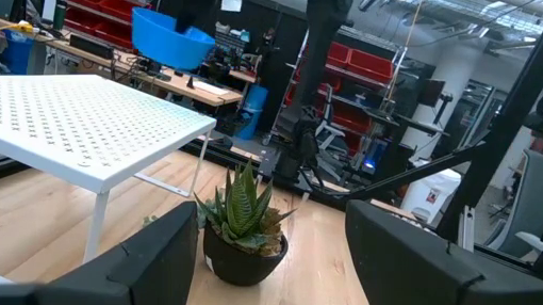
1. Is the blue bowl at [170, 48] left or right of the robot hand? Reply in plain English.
left
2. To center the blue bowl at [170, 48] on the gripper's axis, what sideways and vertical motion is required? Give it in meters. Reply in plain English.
It's 0.105 meters left and 0.038 meters up.
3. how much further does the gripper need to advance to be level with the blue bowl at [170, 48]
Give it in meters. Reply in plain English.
0.370 meters more.
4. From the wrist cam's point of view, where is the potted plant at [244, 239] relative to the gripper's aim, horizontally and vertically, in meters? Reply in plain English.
Move 0.010 meters left and 0.146 meters down.
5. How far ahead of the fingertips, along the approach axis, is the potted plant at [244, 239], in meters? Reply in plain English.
Estimated 0.214 meters.
